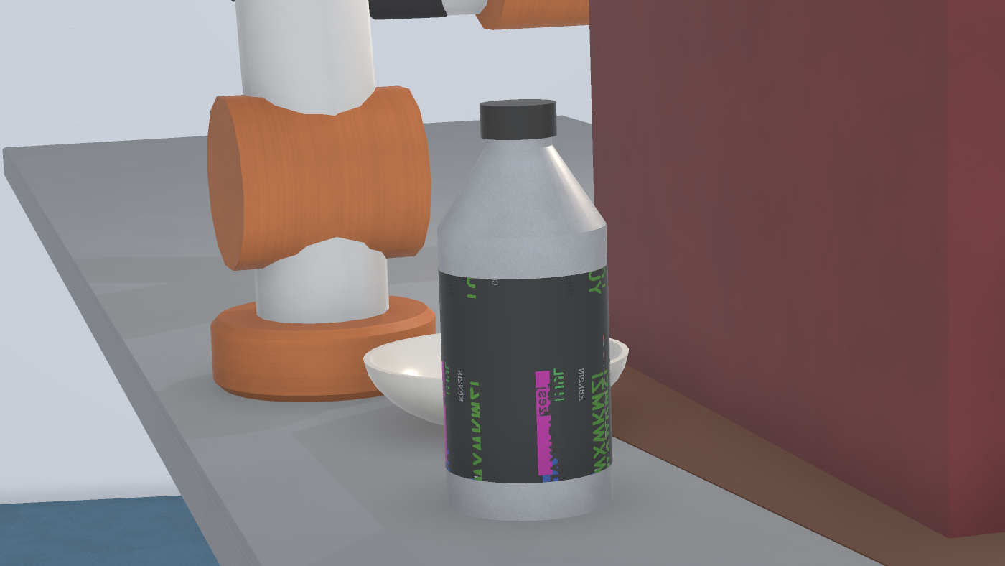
How far off is pixel 587,100 from whoever took this picture in cm? No need to be exact.
Answer:
412
Camera distance of pixel 818,194 in cm? No need to be exact.
Answer:
97
Which is farther out, the bottle @ 525,329 or pixel 343,348?
Answer:
pixel 343,348
Quick one: depth of pixel 291,398 in cm? No need to be exact.
Answer:
115
